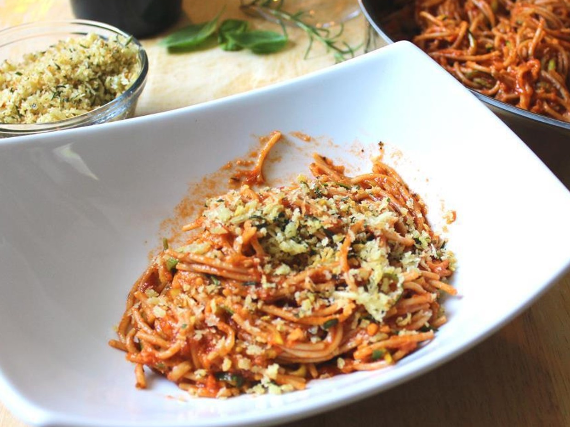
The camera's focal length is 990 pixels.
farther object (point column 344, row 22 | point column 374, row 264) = point column 344, row 22
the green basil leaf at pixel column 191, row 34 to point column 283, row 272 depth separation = 19.9 centimetres
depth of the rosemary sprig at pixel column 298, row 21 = 62.6 centimetres
